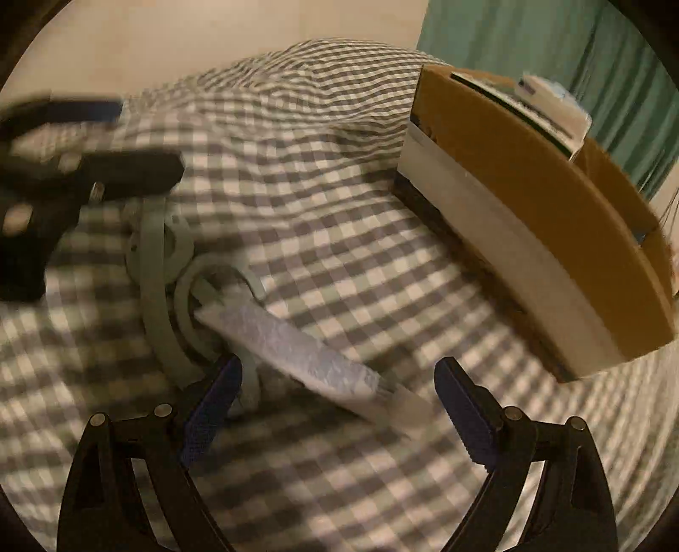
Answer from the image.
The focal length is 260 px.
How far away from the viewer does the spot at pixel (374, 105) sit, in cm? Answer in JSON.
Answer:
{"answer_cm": 28.2}
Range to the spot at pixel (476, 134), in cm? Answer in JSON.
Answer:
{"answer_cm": 10.4}
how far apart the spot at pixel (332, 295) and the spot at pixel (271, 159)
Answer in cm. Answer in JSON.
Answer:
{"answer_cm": 11.1}
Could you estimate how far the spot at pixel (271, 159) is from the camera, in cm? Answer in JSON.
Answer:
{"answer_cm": 17.1}
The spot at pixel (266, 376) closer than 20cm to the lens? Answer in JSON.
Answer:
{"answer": true}
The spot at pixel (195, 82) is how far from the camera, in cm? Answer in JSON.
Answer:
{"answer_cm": 29.9}
